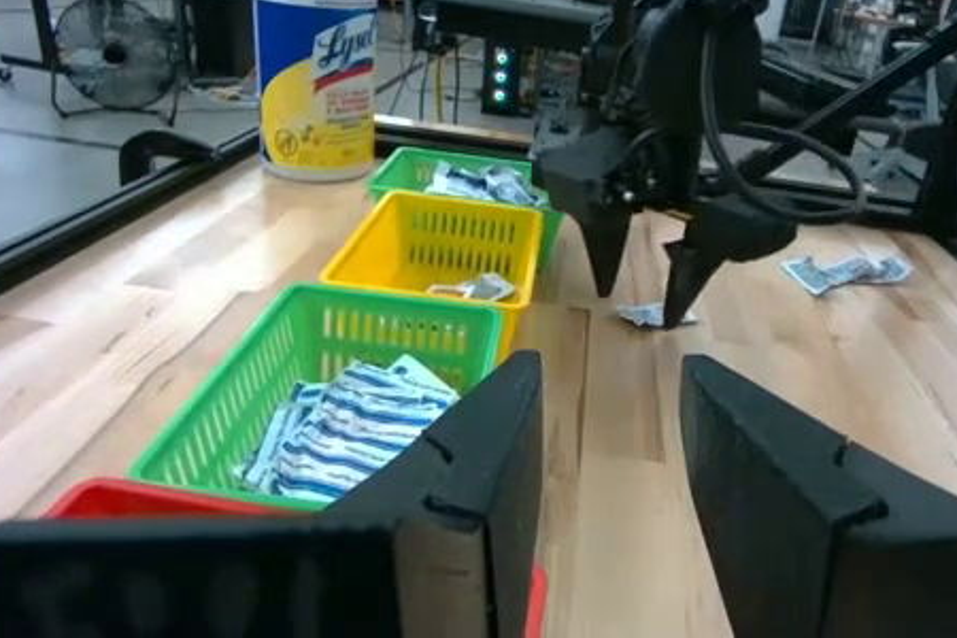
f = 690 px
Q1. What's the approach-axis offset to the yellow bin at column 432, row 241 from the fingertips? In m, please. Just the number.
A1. 0.396

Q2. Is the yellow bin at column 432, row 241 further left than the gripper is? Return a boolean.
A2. true

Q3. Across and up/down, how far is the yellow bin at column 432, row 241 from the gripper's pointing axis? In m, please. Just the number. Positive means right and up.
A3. -0.103, -0.107

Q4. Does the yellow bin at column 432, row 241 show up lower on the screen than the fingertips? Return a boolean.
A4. false

